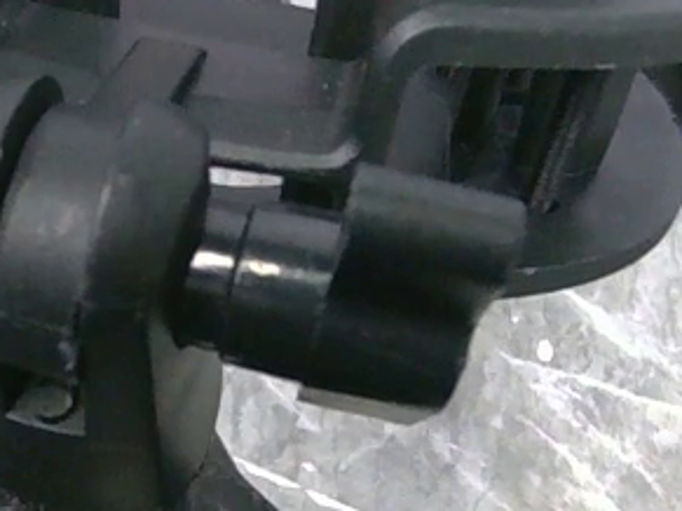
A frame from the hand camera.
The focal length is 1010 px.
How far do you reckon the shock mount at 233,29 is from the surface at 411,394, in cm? 4.5 cm
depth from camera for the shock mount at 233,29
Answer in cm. 10.0 cm
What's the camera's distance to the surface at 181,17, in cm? 10.1 cm
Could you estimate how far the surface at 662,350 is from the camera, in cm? 38.3 cm
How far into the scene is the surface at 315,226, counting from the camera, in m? 0.071 m
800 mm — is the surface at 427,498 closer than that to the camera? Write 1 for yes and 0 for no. 1
